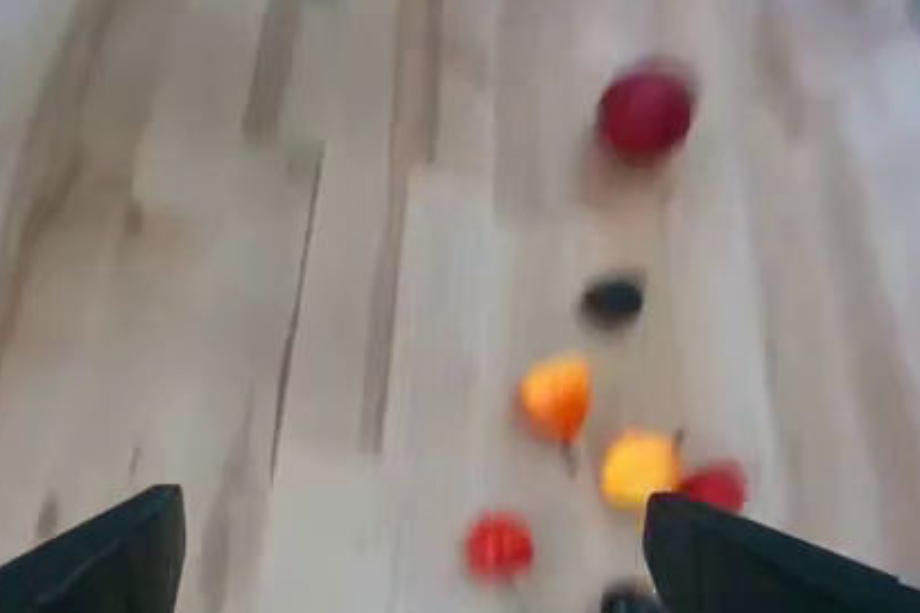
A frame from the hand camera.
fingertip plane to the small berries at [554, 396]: 184 millimetres.
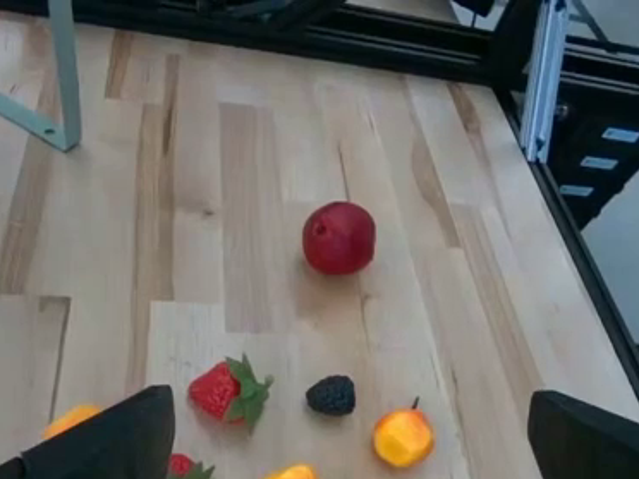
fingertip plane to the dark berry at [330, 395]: 170 millimetres.
